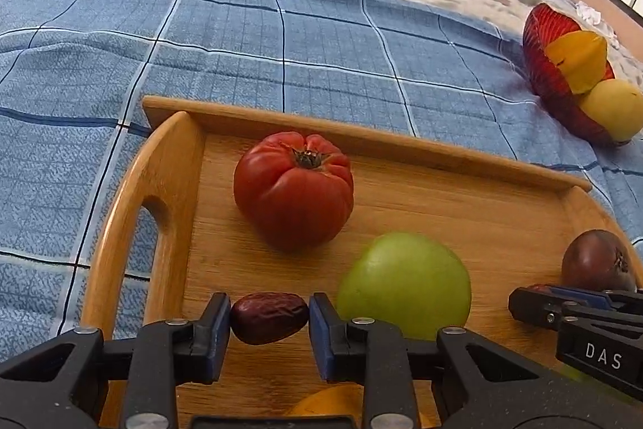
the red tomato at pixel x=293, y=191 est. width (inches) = 2.4
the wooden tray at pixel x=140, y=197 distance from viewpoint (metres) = 0.183
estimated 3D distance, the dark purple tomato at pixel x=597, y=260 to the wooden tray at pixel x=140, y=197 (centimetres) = 26.7
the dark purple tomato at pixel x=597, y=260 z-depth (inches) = 7.9
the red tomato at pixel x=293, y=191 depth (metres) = 0.189
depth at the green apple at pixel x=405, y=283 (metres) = 0.152
